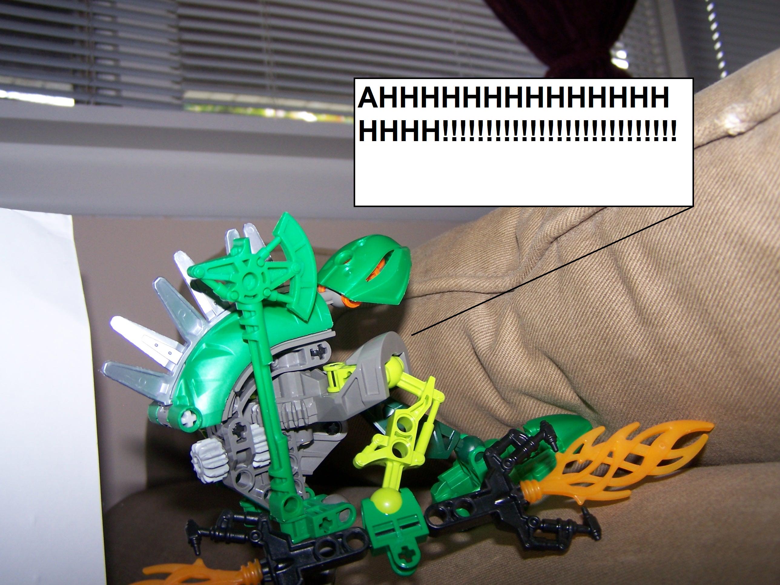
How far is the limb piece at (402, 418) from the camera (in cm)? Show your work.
Edges: (419, 379), (382, 487)
Actual span ≈ 3.5 cm
Apparent span = √((419 - 382)² + (487 - 379)²) = 114 px
Focal length ≈ 860 px
Distance = focal length · actual span / apparent span = 860 · 3.5 / 114 = 26.4 cm
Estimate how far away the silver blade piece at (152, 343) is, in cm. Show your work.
Edges: (112, 318), (179, 360)
Actual span ≈ 2.3 cm
Apparent span = √((179 - 112)² + (360 - 318)²) = 79 px
Distance = focal length · actual span / apparent span = 860 · 2.3 / 79 = 25.0 cm
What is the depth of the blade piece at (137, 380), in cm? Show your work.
Edges: (101, 370), (172, 386)
Actual span ≈ 2.1 cm
Apparent span = √((172 - 101)² + (386 - 370)²) = 73 px
Distance = focal length · actual span / apparent span = 860 · 2.1 / 73 = 24.7 cm
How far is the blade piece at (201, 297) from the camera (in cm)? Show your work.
Edges: (175, 253), (217, 317)
Actual span ≈ 2.3 cm
Apparent span = √((217 - 175)² + (317 - 253)²) = 77 px
Distance = focal length · actual span / apparent span = 860 · 2.3 / 77 = 25.7 cm
